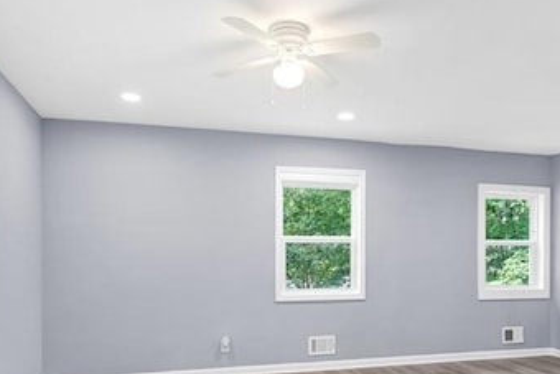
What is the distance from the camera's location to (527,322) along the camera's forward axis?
5.39 meters

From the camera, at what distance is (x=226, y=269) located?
4.65 metres

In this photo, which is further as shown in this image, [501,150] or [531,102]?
[501,150]

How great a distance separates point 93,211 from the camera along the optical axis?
14.6 feet

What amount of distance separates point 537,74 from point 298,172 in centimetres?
245

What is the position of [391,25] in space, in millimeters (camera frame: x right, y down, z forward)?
(632, -884, 2655)

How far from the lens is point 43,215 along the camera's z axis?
4.34 metres

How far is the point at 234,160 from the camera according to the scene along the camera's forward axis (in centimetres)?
484

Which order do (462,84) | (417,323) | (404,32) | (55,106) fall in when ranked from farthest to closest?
(417,323), (55,106), (462,84), (404,32)

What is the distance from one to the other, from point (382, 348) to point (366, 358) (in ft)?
0.76

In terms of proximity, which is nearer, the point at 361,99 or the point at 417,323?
the point at 361,99

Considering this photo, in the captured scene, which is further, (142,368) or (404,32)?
(142,368)

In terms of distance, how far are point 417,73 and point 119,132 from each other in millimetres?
2875

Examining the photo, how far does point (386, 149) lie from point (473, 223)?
4.72 ft

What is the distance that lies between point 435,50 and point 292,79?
3.35ft

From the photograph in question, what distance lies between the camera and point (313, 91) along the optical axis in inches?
147

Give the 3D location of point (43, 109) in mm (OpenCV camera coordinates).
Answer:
(-2085, -651, 4237)

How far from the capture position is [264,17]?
8.42ft

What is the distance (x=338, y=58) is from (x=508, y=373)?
3.76 metres

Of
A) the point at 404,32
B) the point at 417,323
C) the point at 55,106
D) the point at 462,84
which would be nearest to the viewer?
the point at 404,32

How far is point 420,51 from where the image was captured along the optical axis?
2.98 meters

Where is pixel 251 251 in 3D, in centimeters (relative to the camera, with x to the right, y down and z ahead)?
(-30, 70, 473)

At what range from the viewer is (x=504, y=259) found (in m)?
5.57
